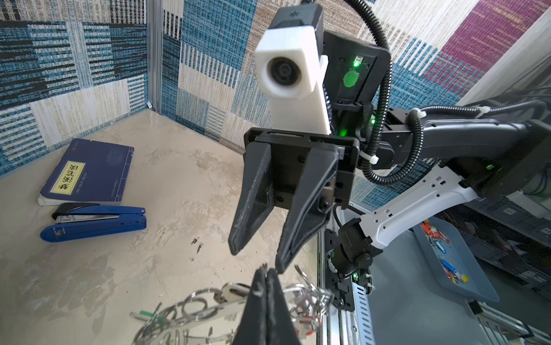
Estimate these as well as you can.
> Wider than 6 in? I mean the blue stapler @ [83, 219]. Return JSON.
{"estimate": false}
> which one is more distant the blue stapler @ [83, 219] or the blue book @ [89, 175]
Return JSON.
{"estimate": "blue book"}
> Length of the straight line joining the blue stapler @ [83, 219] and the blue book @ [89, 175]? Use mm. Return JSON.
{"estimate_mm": 125}
